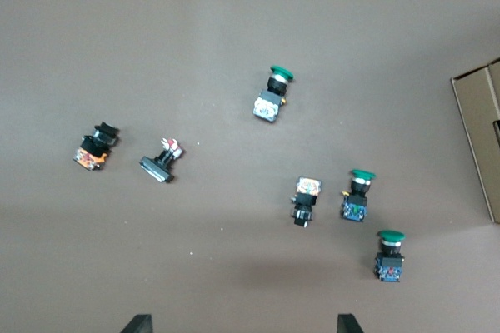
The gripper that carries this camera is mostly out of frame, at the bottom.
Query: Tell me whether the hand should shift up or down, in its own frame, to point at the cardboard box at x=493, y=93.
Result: up
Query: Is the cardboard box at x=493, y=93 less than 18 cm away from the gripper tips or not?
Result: nope
